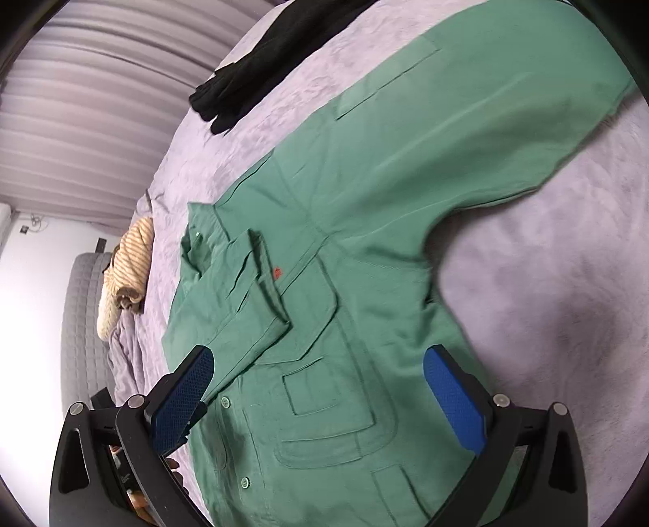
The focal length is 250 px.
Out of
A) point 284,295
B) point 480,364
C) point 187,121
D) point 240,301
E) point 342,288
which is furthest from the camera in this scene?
point 187,121

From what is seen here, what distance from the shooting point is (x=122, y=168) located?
123.7 centimetres

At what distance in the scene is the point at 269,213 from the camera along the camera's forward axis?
25.6cm

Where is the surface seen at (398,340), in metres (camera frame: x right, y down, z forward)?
(0.050, 0.041, 0.153)

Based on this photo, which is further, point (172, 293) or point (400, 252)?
point (172, 293)

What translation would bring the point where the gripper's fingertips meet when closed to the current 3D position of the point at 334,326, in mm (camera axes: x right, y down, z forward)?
(9, 1, 58)

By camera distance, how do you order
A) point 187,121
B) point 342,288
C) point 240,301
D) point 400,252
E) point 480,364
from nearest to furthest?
point 480,364
point 400,252
point 342,288
point 240,301
point 187,121

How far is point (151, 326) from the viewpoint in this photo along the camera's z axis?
2.230 feet

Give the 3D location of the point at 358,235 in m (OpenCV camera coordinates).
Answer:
(0.027, -0.029, 0.178)

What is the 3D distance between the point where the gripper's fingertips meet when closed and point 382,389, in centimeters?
6.0

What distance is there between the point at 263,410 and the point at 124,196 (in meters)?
2.029

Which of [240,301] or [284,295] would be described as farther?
[240,301]

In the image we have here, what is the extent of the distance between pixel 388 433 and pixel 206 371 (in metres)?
0.121

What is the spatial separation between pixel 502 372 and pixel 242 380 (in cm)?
25.4

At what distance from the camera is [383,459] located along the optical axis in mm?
135

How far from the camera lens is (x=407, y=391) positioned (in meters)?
0.141

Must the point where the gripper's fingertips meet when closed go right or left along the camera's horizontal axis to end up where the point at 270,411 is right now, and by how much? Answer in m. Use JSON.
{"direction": "left", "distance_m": 0.051}

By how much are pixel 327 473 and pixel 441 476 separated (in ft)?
0.307

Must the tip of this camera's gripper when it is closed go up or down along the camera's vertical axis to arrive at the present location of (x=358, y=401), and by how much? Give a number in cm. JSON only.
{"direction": "down", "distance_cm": 5.2}

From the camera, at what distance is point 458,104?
0.131 metres

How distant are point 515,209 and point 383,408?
150mm

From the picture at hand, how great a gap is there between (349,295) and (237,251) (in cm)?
16.5

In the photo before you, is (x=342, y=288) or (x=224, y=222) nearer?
(x=342, y=288)

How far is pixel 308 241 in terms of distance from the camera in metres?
0.214

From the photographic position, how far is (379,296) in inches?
6.47

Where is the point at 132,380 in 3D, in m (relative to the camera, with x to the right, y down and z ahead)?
(-0.758, 0.420, 0.736)

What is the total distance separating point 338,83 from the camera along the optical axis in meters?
0.226
